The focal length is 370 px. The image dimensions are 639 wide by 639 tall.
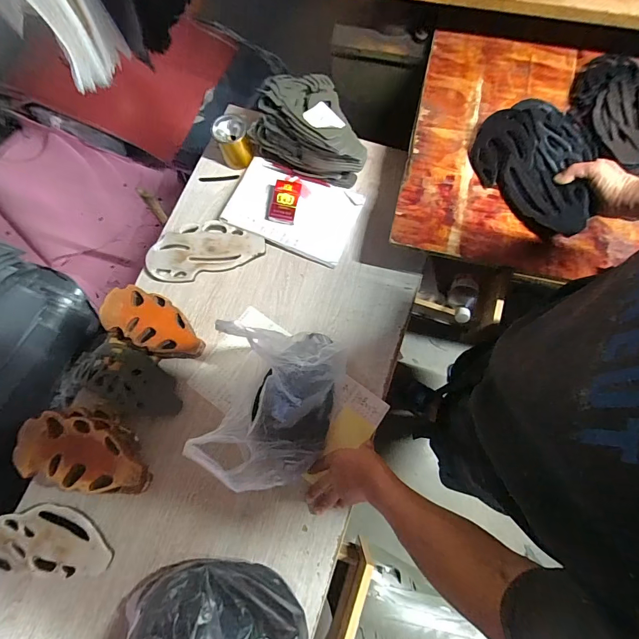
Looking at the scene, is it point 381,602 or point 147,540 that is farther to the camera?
point 381,602

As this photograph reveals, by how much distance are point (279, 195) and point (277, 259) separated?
138mm

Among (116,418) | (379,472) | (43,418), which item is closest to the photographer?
(379,472)

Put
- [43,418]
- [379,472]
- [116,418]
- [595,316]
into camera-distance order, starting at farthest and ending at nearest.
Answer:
[116,418], [43,418], [379,472], [595,316]

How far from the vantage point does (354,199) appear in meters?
0.828

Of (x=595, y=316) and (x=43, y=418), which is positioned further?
(x=43, y=418)

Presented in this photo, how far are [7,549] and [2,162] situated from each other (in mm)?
1518

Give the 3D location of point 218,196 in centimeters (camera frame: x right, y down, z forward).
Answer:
(-23.4, -28.5, 85.1)

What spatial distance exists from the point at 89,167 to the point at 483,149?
1.542 metres

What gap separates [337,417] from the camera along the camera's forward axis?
2.263ft

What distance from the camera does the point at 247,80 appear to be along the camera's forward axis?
59.47 inches

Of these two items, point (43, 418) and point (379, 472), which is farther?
point (43, 418)

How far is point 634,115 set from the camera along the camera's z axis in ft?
2.134

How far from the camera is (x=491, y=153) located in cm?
65.4

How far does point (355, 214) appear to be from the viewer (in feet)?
2.681

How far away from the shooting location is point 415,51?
80.5 cm

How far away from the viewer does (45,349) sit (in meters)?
1.166

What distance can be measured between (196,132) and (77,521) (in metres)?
1.353

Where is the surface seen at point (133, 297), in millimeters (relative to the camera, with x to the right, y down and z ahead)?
(-359, -43, 706)

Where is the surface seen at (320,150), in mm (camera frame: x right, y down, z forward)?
(3, -338, 734)

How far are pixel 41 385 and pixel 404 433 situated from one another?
4.217 feet

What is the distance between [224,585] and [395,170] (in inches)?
34.21

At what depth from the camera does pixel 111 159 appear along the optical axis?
1.521 m
